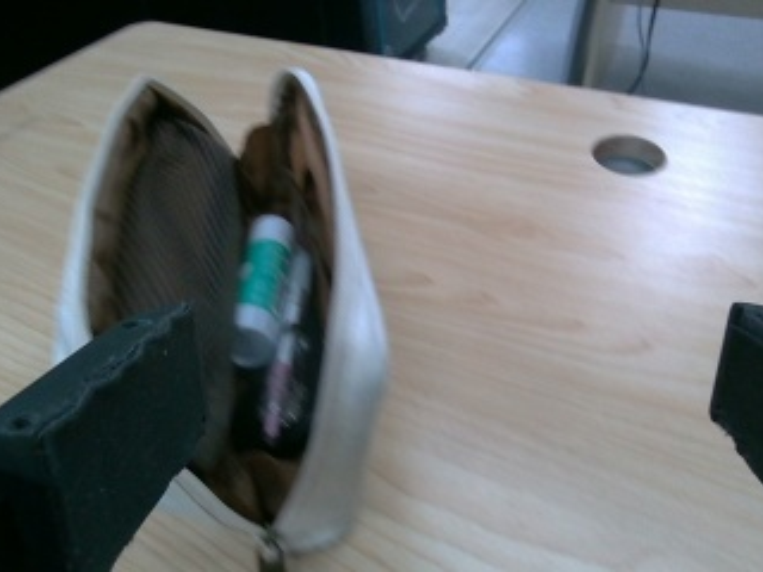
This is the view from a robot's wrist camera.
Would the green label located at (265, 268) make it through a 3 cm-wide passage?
Yes.

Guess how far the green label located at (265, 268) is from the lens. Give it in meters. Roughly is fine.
0.25

